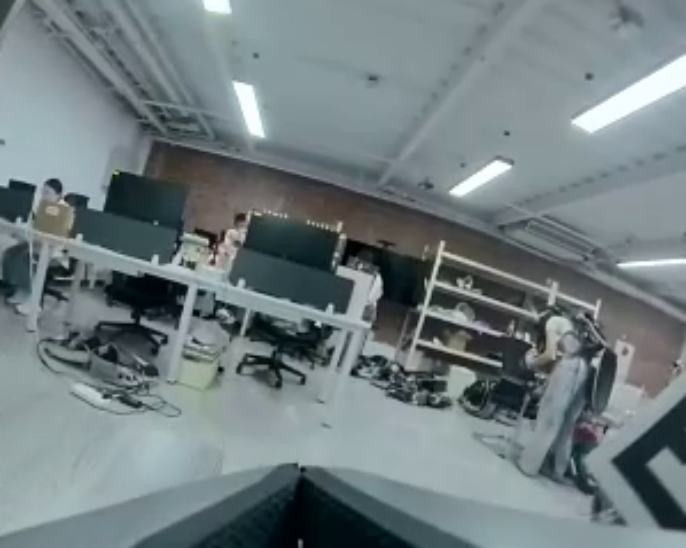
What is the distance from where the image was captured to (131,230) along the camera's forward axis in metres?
2.075

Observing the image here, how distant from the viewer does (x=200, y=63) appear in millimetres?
3111

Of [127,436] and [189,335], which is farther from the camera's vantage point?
[189,335]

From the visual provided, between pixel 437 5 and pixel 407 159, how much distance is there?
7.912 feet

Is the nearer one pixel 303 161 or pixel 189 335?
pixel 189 335

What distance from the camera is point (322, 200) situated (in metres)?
4.762

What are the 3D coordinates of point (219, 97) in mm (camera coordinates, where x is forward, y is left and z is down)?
(3808, 1446, -2178)

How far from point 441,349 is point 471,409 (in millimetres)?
1101

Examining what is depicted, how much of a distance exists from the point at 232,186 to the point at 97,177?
1830mm

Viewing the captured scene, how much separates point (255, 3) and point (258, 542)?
314.3 centimetres

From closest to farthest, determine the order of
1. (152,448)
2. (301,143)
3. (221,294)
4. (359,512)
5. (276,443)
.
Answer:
(359,512) → (152,448) → (276,443) → (221,294) → (301,143)

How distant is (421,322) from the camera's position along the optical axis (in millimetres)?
4771

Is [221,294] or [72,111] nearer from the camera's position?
[221,294]

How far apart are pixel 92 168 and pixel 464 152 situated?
14.955 ft

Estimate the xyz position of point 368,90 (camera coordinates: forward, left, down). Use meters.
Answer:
(3.208, -0.276, -1.786)

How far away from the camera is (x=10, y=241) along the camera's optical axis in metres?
2.455

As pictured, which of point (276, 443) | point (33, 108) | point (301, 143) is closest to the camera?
point (276, 443)

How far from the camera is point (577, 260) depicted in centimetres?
499.3

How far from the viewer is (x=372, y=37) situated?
247.6cm

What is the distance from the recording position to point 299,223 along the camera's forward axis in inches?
90.24

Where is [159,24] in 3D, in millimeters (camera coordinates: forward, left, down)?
(2519, 1579, -2325)

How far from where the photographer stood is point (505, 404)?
2.797m

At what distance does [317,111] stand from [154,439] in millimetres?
3641
